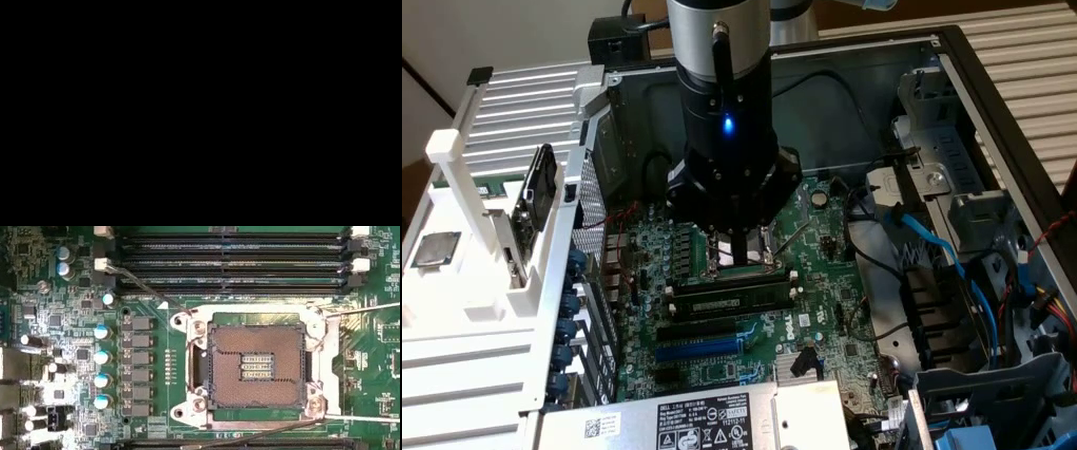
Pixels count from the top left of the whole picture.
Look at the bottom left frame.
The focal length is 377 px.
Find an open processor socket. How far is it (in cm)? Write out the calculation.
Position in the image: (255, 364)
Edge pixels: (187, 367), (332, 366)
Apparent size = √((332 − 187)² + (367 − 366)²) = 145 px
Real size ≈ 8.7 cm
Depth = focal length × real size ÷ apparent size = 377 × 8.7 ÷ 145 = 22.6 cm
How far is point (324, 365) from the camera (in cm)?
22.3
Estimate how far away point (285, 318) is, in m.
0.231
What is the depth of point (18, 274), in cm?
23.0
